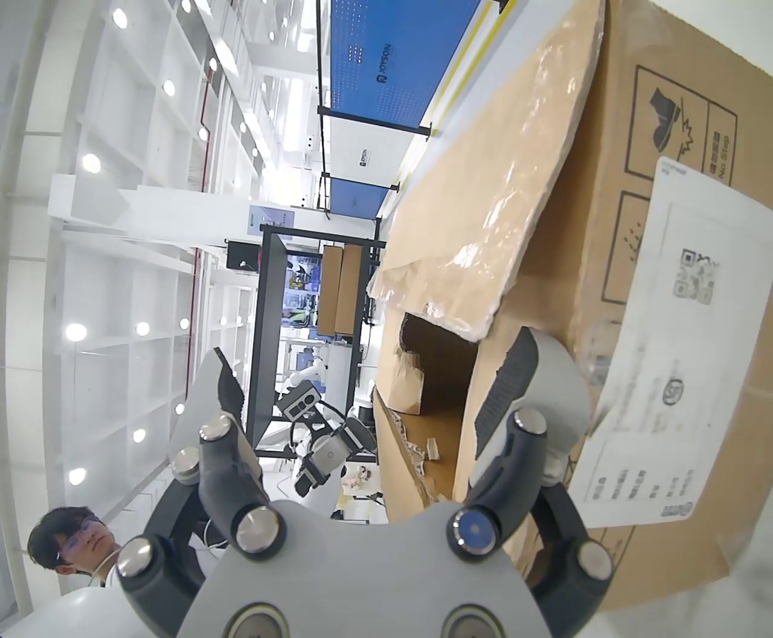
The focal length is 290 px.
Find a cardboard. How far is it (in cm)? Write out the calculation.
Location: (331, 255)
Endpoints: (324, 335), (333, 246)
Apparent size = √((333 − 324)² + (335 − 246)²) = 89 px
Actual size ≈ 30.1 cm
Depth = focal length × actual size / apparent size = 290 × 30.1 / 89 = 98.1 cm
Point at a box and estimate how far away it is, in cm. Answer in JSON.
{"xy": [570, 286], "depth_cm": 10.0}
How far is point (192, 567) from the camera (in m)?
0.07
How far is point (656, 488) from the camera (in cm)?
11.6
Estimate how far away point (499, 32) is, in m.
1.56
